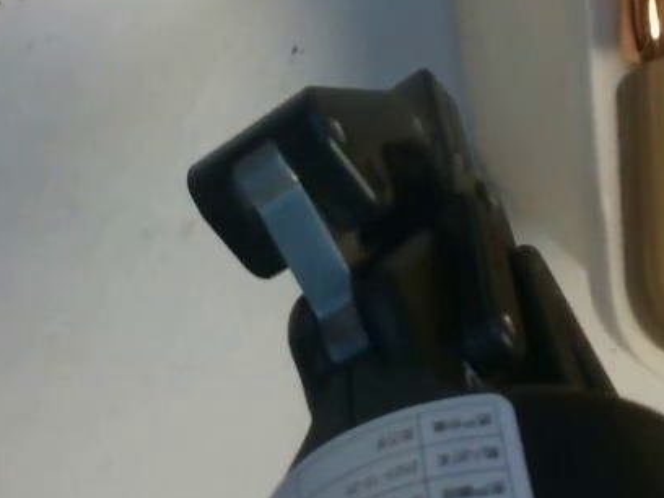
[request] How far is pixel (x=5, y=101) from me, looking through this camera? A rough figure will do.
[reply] 14 inches
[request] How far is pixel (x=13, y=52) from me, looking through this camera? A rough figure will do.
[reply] 14 inches
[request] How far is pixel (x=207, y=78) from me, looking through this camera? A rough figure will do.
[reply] 15 inches
